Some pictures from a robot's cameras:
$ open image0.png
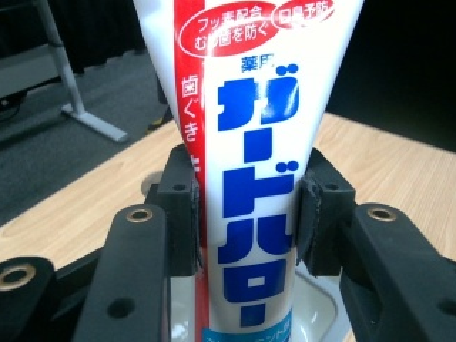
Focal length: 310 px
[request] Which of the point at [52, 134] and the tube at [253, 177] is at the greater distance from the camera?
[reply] the point at [52, 134]
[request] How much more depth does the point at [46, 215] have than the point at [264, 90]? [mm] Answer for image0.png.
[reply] 220 millimeters
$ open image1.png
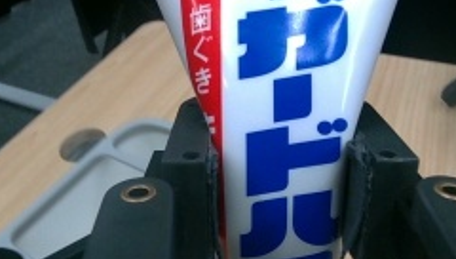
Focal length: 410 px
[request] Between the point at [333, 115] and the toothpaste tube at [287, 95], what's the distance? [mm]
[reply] 11 millimeters
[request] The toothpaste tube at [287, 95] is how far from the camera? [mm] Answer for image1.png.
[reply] 85 millimeters
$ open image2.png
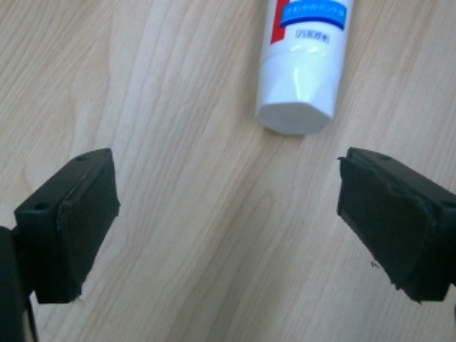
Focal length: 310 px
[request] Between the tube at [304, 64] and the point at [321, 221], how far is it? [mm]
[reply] 79 millimeters
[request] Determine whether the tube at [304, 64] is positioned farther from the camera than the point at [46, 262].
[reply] yes
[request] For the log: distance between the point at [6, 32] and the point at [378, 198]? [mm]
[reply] 228 millimeters
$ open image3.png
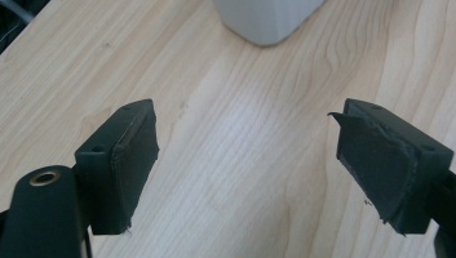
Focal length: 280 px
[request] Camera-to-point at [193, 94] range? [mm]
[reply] 221 millimeters
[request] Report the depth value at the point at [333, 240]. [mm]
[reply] 160 millimeters
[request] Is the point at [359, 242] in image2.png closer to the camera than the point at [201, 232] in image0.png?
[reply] no
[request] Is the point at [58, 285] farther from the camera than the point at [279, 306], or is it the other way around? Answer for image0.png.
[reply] the point at [279, 306]
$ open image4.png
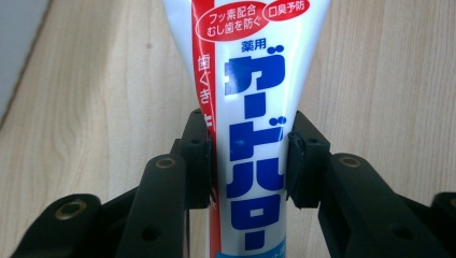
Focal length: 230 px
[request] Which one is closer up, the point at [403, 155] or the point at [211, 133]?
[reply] the point at [211, 133]
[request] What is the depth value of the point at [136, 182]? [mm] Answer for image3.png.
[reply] 85 millimeters
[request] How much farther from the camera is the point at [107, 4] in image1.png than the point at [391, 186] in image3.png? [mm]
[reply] 1297 millimeters
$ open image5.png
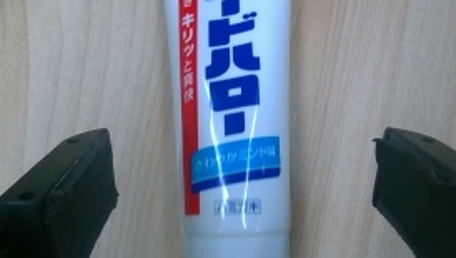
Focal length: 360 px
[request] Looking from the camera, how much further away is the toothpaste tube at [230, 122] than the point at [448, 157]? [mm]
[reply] 41 millimeters
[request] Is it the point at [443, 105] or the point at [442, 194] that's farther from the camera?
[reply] the point at [443, 105]
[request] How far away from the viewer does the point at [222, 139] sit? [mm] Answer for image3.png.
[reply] 200 millimeters
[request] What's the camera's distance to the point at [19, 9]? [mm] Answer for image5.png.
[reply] 169 millimeters
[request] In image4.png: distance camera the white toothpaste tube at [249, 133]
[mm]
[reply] 85 millimeters
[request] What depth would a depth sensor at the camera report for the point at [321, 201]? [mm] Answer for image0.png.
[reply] 80 millimeters
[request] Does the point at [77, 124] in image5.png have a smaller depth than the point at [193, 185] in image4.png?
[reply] no
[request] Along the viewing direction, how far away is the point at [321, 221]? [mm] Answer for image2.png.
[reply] 165 millimeters
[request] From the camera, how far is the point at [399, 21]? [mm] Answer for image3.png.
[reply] 195 millimeters
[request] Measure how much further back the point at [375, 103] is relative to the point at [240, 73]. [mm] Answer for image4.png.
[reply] 67 millimeters
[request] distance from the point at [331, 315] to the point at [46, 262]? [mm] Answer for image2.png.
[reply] 138 millimeters
